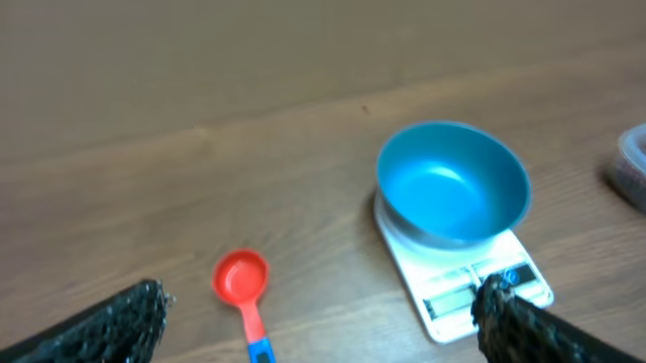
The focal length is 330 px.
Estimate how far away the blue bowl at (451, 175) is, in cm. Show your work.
True size ~ 15.4 cm
Edges: (434, 122), (474, 242)
Size in the image = sqrt((474 - 434)**2 + (242 - 122)**2) = 126 px
Depth = focal length * true size / size in the image = 330 * 15.4 / 126 = 40.3 cm
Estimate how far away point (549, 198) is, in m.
0.466
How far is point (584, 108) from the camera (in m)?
0.579
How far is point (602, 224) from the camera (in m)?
0.438
